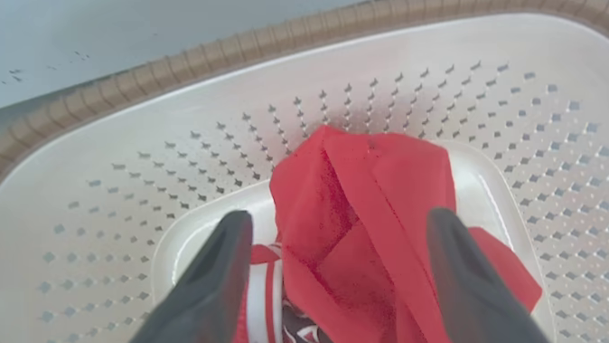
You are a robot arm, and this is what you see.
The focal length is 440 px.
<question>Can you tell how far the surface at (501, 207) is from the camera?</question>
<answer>The distance between the lens and the surface at (501, 207) is 30.2 cm.</answer>
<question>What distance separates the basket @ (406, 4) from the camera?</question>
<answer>The distance from the camera to the basket @ (406, 4) is 17.2 cm.</answer>
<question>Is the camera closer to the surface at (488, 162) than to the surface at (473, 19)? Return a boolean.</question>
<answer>false</answer>
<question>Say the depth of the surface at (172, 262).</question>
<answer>The distance between the lens and the surface at (172, 262) is 28.0 cm.</answer>
